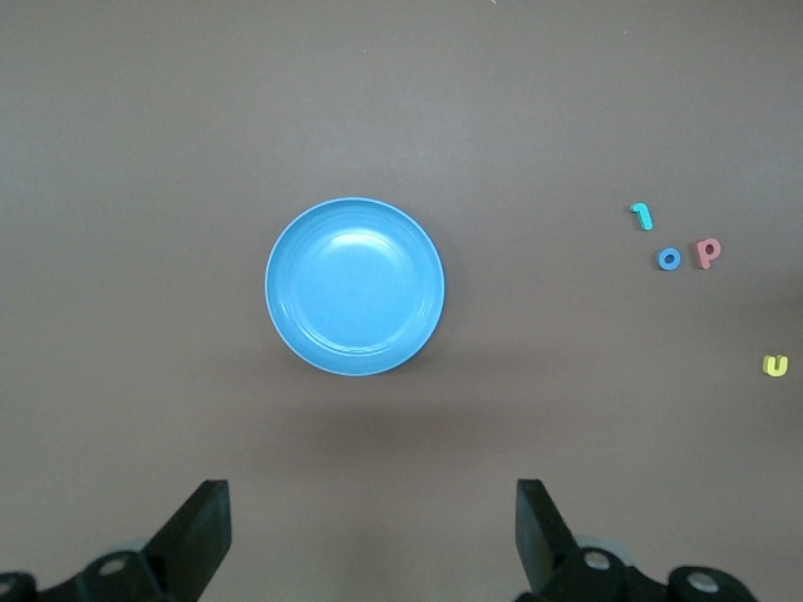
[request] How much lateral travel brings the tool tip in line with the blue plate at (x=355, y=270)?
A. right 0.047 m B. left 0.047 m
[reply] B
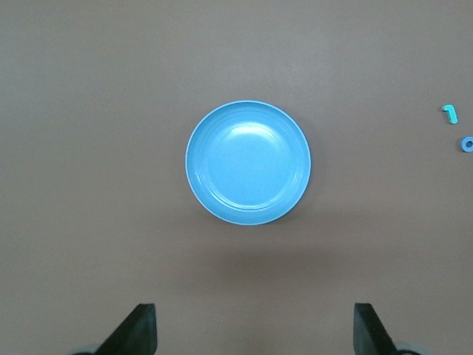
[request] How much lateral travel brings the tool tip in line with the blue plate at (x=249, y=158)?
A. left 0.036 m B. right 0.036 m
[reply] A
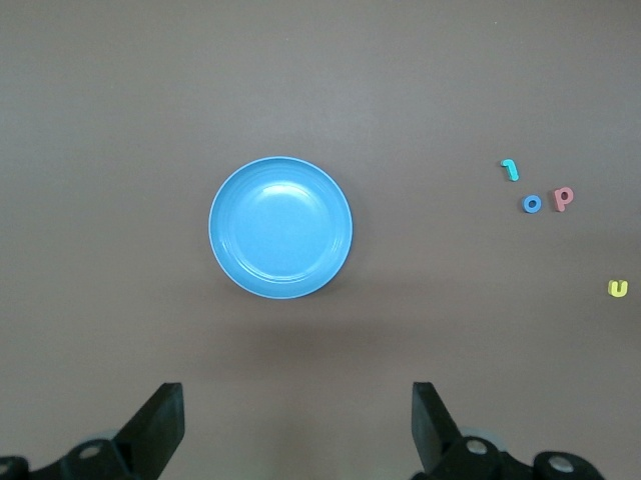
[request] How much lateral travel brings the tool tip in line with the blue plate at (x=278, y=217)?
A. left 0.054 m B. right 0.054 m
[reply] A
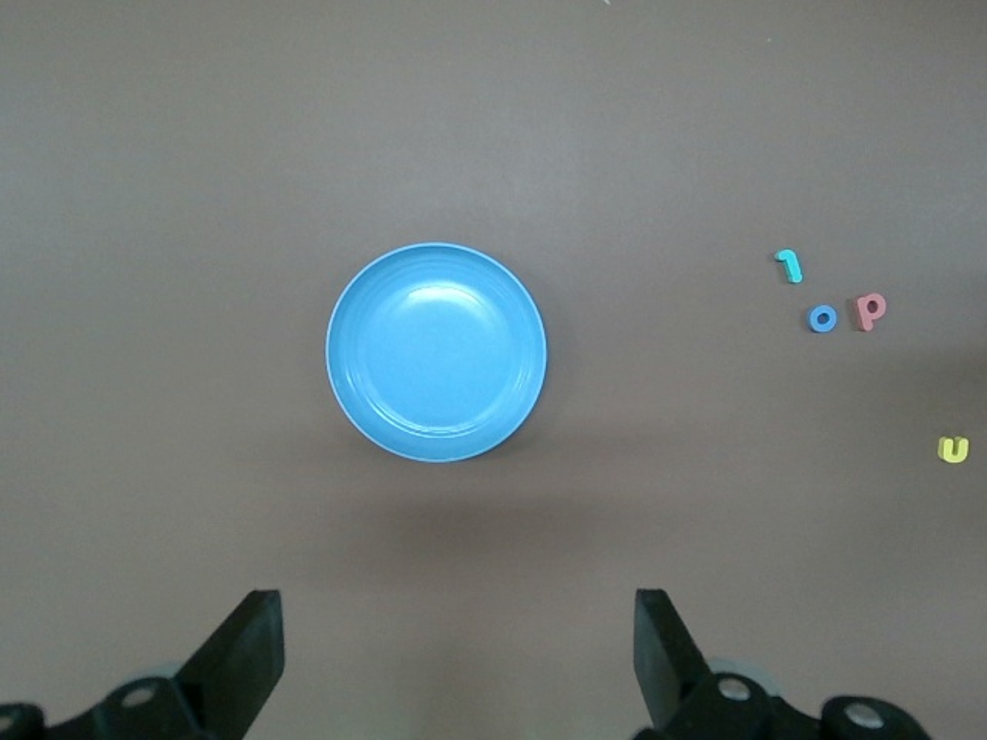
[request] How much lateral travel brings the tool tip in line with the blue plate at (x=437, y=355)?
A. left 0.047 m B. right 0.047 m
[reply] A
